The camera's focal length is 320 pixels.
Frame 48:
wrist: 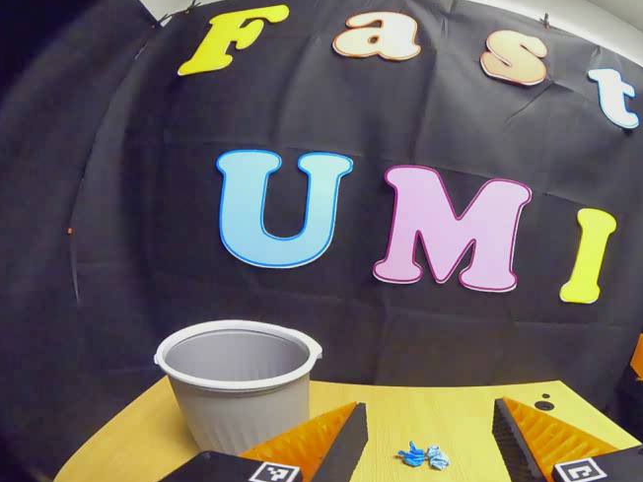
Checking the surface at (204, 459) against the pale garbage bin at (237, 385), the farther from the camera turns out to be the pale garbage bin at (237, 385).
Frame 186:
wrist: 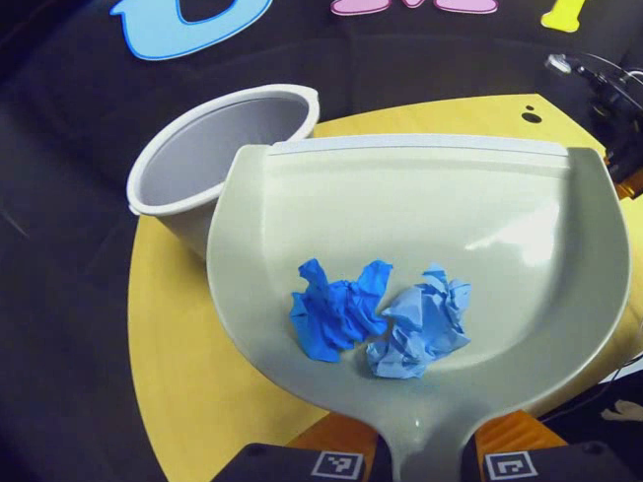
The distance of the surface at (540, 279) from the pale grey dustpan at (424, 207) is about 6.7cm.
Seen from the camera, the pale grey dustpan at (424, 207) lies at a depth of 14.1cm.
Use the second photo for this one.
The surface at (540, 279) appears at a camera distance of 11.6cm.
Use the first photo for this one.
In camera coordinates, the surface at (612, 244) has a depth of 57.4cm.
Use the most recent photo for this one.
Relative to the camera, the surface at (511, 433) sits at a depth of 7.0cm.
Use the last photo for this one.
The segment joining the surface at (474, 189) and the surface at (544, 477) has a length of 13.5cm.
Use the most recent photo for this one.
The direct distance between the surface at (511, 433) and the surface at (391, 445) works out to 4.1cm.
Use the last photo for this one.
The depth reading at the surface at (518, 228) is 12.6cm.
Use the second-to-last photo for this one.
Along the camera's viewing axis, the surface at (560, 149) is 59.8cm out.
